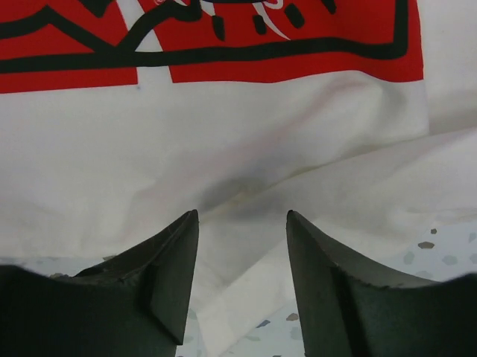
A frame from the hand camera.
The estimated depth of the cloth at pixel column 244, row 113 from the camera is 159 mm.
